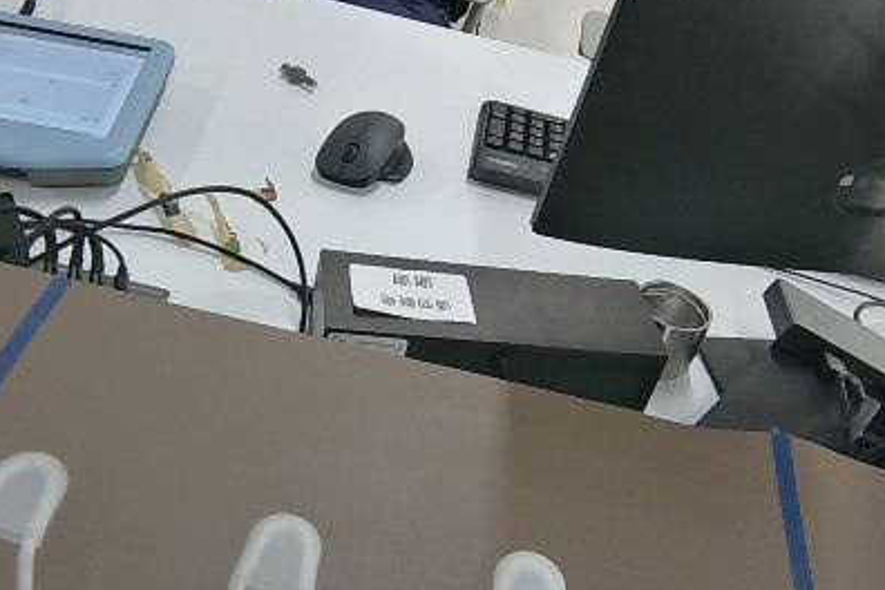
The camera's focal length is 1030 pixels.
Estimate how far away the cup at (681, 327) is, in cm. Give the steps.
True size ≈ 5.9 cm
Edges: (672, 285), (690, 362)
Size in pixels = √((690 - 672)² + (362 - 285)²) = 79 px
Depth = focal length · true size / size in pixels = 1030 · 5.9 / 79 = 76.9 cm
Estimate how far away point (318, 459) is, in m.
0.491
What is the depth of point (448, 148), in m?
0.962
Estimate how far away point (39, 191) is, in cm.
77.6
